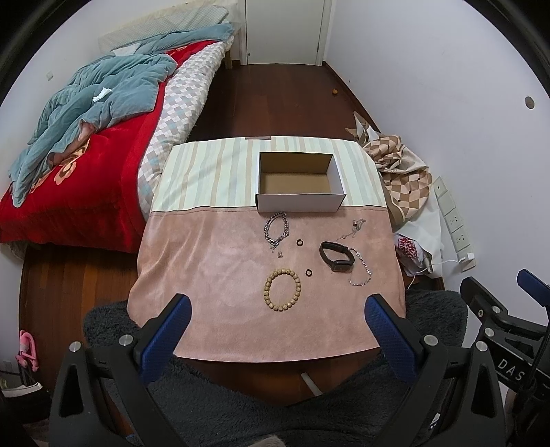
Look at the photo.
- For the spot at x=241, y=111 and the spot at x=312, y=201, whose distance to the camera is larger?
= spot at x=241, y=111
- Estimate the distance between the camera and the spot at x=179, y=179. Use millimetres. A rough figure will do. Digits only.
= 477
- Give the 3D distance separating the spot at x=281, y=75 and the spot at x=179, y=179. Use millimetres. A rough figure will do. Digits only.
= 1826
- Who's farther from the camera here, the spot at x=281, y=75 or the spot at x=104, y=157?
= spot at x=281, y=75
- Checking: how far is the spot at x=382, y=258 from my camera right now? Use millimetres. A rough figure will do. Digits only.
= 414
- Range to the spot at x=339, y=286? Use millimetres. A rough figure will do. Digits only.
= 385
